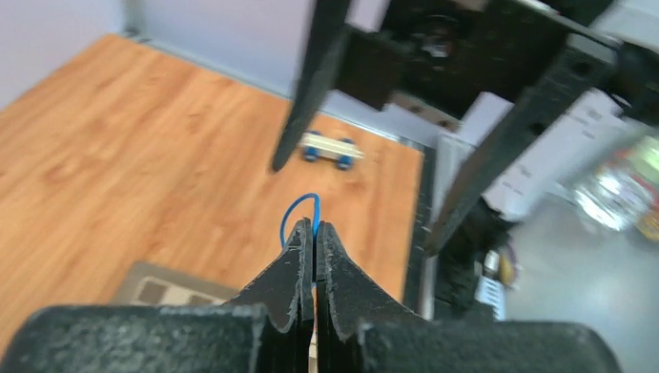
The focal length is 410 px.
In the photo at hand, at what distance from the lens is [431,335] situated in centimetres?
3.3

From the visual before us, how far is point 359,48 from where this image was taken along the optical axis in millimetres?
235

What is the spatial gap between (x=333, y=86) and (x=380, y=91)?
31 millimetres

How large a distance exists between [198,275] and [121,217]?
14.6 cm

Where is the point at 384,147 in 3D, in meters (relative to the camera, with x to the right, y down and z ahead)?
(0.112, -0.080, 0.847)

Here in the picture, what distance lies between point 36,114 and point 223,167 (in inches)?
12.49

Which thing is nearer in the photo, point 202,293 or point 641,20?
point 641,20

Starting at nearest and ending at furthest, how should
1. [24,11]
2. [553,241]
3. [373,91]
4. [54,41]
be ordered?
1. [373,91]
2. [24,11]
3. [54,41]
4. [553,241]

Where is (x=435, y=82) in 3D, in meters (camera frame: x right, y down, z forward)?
(0.062, -0.061, 0.243)

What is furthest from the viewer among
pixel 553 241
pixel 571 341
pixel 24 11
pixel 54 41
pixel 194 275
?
pixel 553 241

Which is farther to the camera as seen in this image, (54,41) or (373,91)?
(54,41)

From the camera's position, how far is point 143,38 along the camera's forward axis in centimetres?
91.1

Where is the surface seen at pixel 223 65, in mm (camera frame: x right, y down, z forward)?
(-244, -278, 936)

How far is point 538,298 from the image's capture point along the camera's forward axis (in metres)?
0.70

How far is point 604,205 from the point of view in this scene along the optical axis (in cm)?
85.2

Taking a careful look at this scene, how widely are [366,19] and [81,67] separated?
54.7 cm

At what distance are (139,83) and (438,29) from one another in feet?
2.31

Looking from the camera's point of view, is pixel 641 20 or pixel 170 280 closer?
pixel 641 20

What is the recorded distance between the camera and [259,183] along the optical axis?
2.290ft

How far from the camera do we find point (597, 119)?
48.6cm

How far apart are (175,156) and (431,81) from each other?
54.5 centimetres

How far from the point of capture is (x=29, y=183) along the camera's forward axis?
1.905 feet

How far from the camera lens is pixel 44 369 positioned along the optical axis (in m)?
0.03
